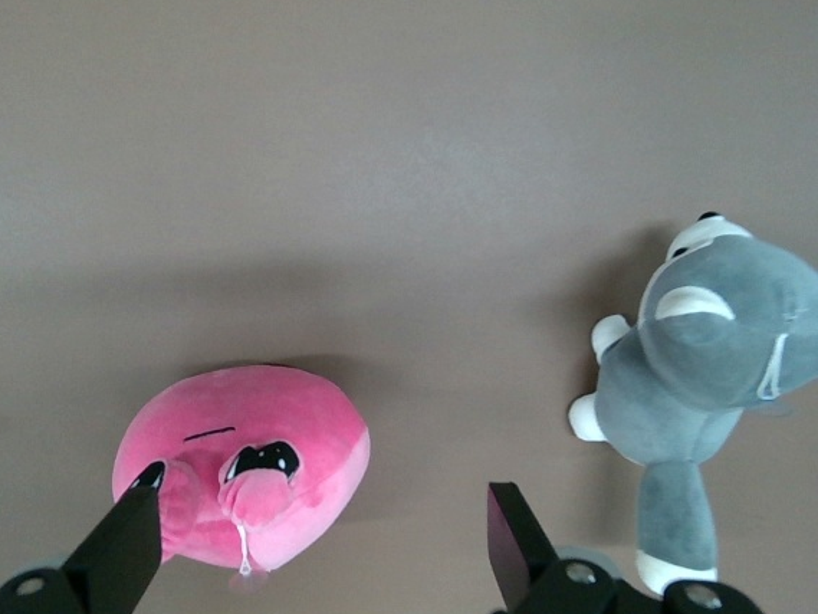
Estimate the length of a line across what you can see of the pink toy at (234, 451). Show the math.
Physical size ≈ 14.9 cm
Endpoints: (180, 381), (307, 546)
Size in the image = √((307 − 180)² + (546 − 381)²) = 208 px
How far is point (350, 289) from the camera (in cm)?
47.7
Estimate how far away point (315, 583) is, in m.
0.512
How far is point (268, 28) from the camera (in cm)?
44.9
